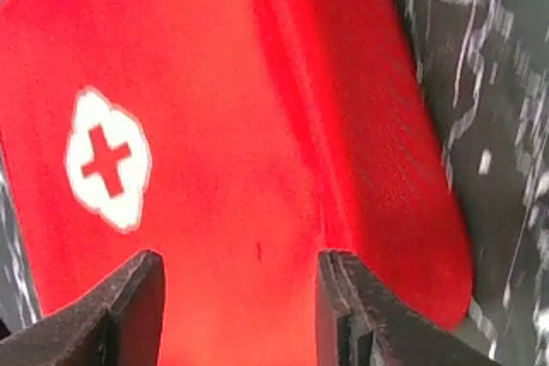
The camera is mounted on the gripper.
Prompt: Which way, and how far, should the hand shift sideways to be centered on the red case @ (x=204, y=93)? Use mm.
Response: From here, 20mm to the left.

Prompt: What is the forward (approach-axis) distance from the jaw tips to the red case? Use mm.
Response: 131mm in the pointing direction.

